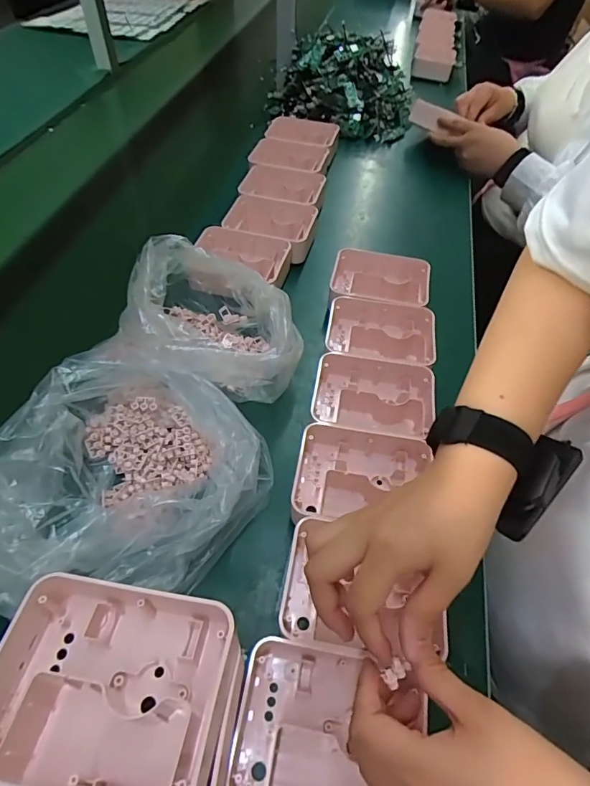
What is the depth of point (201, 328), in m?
0.461
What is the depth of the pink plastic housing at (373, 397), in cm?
50.3
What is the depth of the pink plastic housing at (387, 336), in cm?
55.5
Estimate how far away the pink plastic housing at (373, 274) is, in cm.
61.5
